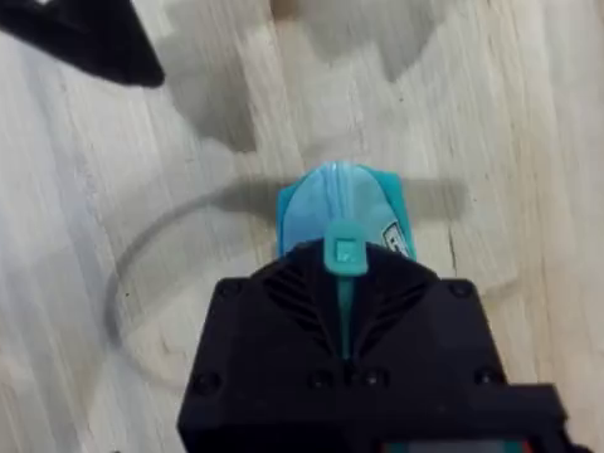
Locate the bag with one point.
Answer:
[336, 205]

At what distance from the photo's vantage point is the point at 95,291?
31.9 centimetres

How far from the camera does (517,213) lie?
318mm

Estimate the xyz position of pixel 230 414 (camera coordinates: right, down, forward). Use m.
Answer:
(-0.016, 0.043, 0.107)

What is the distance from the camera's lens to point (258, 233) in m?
0.317

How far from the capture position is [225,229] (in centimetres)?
31.6

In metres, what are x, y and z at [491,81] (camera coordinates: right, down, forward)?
(0.131, -0.101, 0.307)

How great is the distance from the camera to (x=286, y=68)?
304 millimetres

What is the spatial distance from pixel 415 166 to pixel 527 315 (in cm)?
13.9

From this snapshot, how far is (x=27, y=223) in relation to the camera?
0.313 m

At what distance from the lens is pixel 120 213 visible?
1.028 ft

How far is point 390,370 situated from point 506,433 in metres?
0.030

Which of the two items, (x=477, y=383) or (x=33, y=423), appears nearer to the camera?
(x=477, y=383)

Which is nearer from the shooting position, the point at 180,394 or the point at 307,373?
the point at 307,373

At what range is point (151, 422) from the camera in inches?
13.03

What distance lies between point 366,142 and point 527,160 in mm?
116

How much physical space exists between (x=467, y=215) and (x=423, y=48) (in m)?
0.119

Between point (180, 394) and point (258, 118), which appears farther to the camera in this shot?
point (180, 394)
